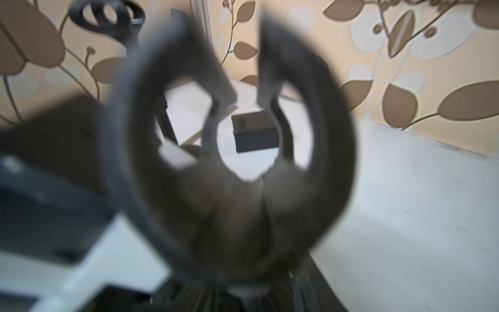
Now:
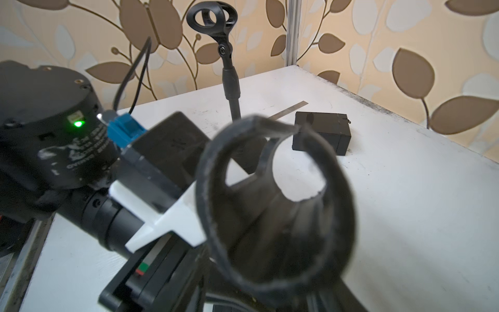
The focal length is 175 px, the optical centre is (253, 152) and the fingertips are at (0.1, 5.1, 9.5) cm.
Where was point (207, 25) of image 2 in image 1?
[104, 24]
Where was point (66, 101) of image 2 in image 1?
out of view
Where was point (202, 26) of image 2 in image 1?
[97, 26]
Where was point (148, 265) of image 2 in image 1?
out of view
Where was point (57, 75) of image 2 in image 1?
out of view
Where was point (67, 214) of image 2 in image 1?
out of view
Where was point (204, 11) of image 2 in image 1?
[95, 7]
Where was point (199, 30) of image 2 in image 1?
[93, 30]
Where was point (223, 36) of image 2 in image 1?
[129, 35]
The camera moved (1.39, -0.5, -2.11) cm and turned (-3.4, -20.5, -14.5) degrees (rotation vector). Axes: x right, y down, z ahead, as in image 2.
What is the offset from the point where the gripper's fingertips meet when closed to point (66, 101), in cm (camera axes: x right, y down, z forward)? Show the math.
In image 1: out of view, so can't triangulate
Depth ≈ 11.0 cm
Right of the camera ≈ -11.8 cm
Down from the camera ≈ -3.0 cm
Offset = (right, down, depth) - fingertips = (-11.8, -3.0, 11.0) - (0.1, 5.1, 9.5) = (-11.9, -8.1, 1.5) cm
Between the fingers? no
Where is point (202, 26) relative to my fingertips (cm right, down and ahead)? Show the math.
In image 1: (97, 26)
Lens distortion: small, but non-square pixels can throw off triangulation
Depth ≈ 22.3 cm
Right of the camera ≈ -6.5 cm
Down from the camera ≈ -15.0 cm
Offset = (right, down, depth) - fingertips = (-6.5, -15.0, 22.3) - (0.1, 5.1, 9.5) = (-6.6, -20.1, 12.8) cm
Between the fingers? no
